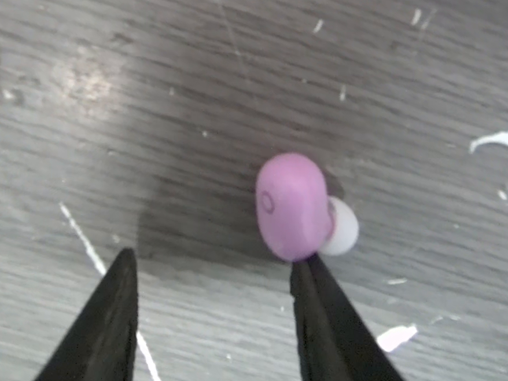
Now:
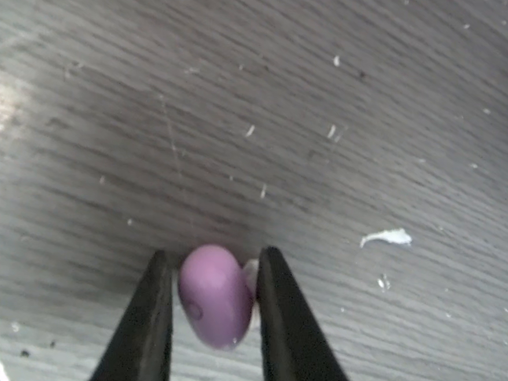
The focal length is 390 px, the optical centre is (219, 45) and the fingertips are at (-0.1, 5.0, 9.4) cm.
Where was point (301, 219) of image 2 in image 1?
[392, 123]
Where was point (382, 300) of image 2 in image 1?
[507, 215]
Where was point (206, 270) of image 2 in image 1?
[288, 177]
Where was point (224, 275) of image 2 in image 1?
[308, 181]
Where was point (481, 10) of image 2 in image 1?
out of view
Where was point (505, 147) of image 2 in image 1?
out of view
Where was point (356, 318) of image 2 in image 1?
[475, 236]
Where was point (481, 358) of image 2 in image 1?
out of view
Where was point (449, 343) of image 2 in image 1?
out of view
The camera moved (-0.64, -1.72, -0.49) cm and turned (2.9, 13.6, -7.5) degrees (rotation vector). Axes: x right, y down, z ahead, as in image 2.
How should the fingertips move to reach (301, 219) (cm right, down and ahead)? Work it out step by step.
Same point in image 1: (392, 123)
Lens distortion: small, but non-square pixels can throw off triangulation
Estimated depth ≈ 10.2 cm
Right of the camera ≈ 2.2 cm
Down from the camera ≈ 4.3 cm
From the fingertips = (right, down, depth) - fingertips = (2.2, 4.3, 10.2) - (-0.1, 5.0, 9.4) = (2.3, -0.7, 0.8) cm
Would the fingertips close on that exact spot? maybe
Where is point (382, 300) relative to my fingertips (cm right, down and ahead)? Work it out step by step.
Same point in image 1: (507, 215)
Lens distortion: small, but non-square pixels can throw off triangulation
Estimated depth ≈ 11.5 cm
Right of the camera ≈ 4.9 cm
Down from the camera ≈ 7.1 cm
From the fingertips = (right, down, depth) - fingertips = (4.9, 7.1, 11.5) - (-0.1, 5.0, 9.4) = (5.0, 2.1, 2.1) cm
Would the fingertips close on that exact spot? no
